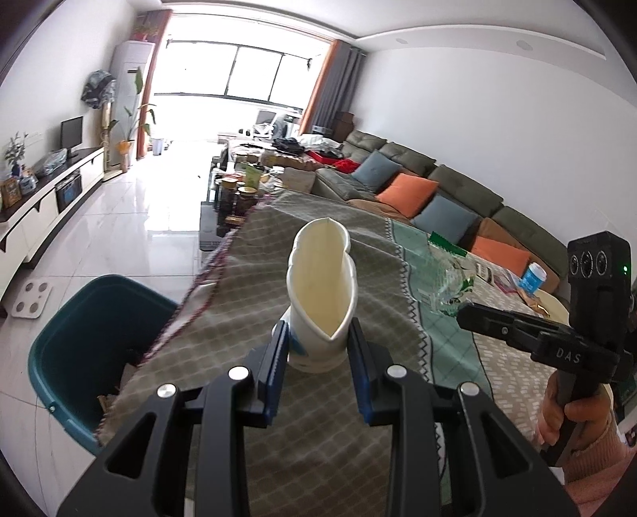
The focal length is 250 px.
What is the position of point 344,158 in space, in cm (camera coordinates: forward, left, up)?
(271.4, -28.7, 126.6)

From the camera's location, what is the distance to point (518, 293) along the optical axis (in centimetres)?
43.3

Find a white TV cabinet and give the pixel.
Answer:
(52, 199)

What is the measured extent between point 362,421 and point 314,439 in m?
0.04

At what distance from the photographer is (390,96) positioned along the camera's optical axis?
99.90 inches

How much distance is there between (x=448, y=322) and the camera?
0.27 metres

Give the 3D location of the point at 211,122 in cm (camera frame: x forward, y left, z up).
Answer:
(363.8, 199.4, 262.1)

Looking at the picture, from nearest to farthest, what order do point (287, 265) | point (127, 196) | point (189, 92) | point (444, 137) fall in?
point (287, 265), point (127, 196), point (444, 137), point (189, 92)

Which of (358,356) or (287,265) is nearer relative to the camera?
(358,356)

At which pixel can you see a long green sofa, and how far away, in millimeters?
[438,179], 1805 millimeters

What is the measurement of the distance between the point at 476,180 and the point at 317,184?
1.47m

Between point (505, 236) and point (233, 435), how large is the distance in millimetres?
1781

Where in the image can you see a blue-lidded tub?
[534,276]

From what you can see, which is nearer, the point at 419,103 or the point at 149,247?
the point at 149,247

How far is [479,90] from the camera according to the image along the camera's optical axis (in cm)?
148.0

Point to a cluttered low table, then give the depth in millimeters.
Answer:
(243, 187), 1070 millimeters

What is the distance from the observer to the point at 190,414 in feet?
0.20

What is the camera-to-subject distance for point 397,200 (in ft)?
6.12

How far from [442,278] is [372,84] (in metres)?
3.78

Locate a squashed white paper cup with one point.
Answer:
(323,294)

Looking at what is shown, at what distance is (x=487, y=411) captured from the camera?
53mm

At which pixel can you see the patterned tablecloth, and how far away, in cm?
(319, 418), 13.9 cm

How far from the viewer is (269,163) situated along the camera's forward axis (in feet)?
5.50
